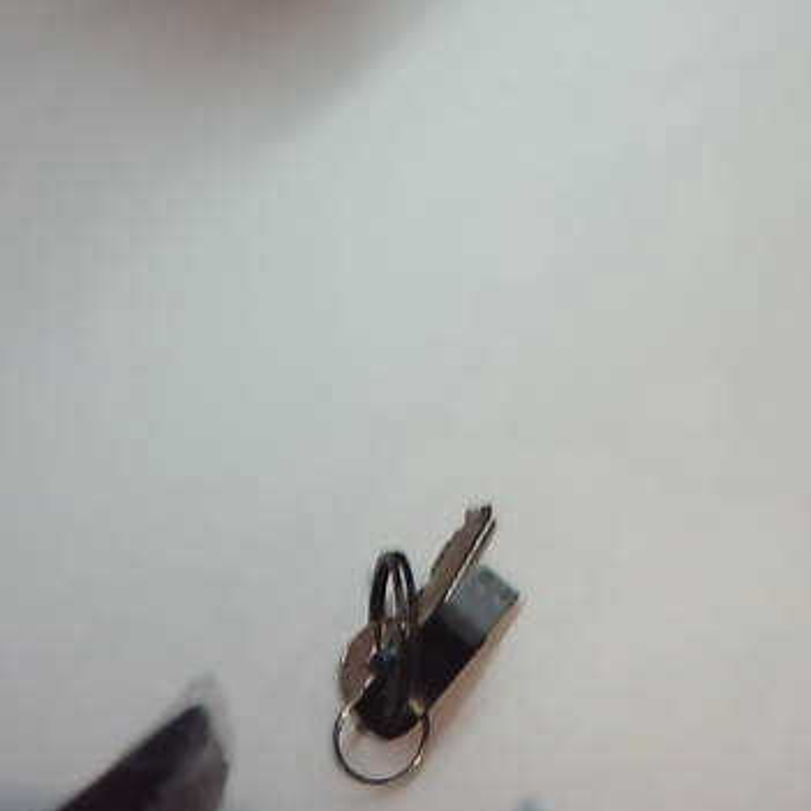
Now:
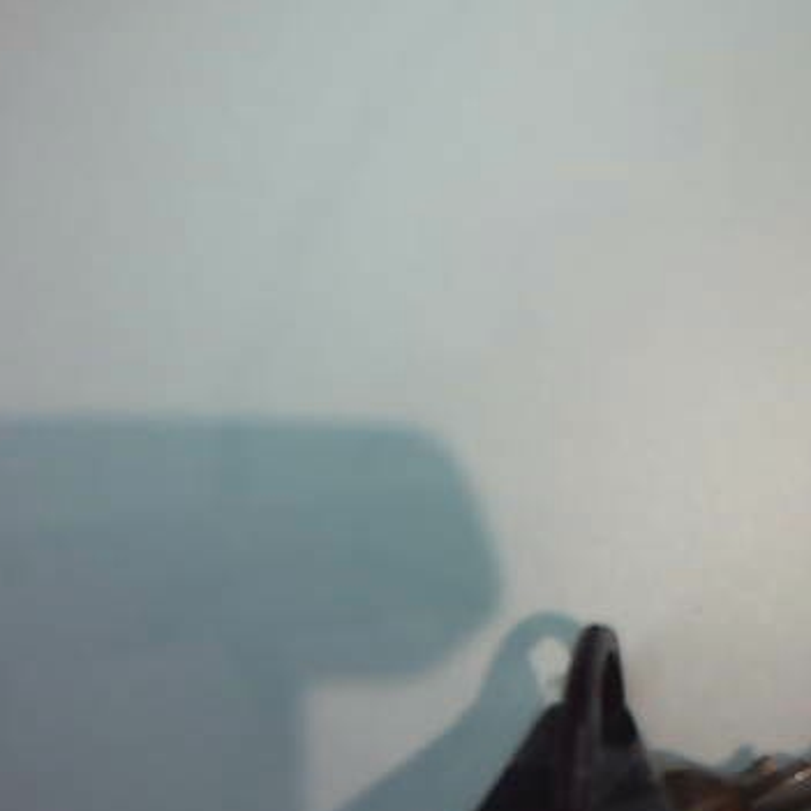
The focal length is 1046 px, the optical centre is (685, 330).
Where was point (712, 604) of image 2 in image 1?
[410, 550]
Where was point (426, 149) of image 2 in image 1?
[274, 342]
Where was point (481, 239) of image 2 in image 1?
[300, 383]
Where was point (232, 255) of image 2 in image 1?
[176, 395]
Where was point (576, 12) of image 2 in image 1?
[352, 276]
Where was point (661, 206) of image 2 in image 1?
[392, 365]
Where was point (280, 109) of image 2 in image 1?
[203, 327]
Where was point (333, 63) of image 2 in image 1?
[230, 305]
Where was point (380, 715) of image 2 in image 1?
[241, 605]
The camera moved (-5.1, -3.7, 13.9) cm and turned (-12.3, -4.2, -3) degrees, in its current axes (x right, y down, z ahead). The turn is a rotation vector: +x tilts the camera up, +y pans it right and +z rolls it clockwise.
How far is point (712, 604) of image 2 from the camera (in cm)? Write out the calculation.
In image 1: (410, 550)
Lens distortion: small
Corrected for the turn = (410, 550) rotated by (12.3, 4.2, 3) degrees = (490, 308)
Parallax in y = 308 - 604 = -296 px
Pixels from centre = 308 - 330 = -22 px
Depth = (focal length * move down - pixels from centre * move ahead) / parallax = (1046 * (-3.7) - (-22) * 13.9) / (-296) = (-3870.2 - (-305.8)) / (-296) = -3564.4 / (-296) = 12.0 cm
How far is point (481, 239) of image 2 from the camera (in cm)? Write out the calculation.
In image 1: (300, 383)
Lens distortion: small
Corrected for the turn = (300, 383) rotated by (12.3, 4.2, 3) degrees = (384, 140)
Parallax in y = 140 - 239 = -99 px
Pixels from centre = 140 - 330 = -190 px
Depth = (focal length * move down - pixels from centre * move ahead) / parallax = (1046 * (-3.7) - (-190) * 13.9) / (-99) = (-3870.2 - (-2641)) / (-99) = -1229.2 / (-99) = 12.4 cm
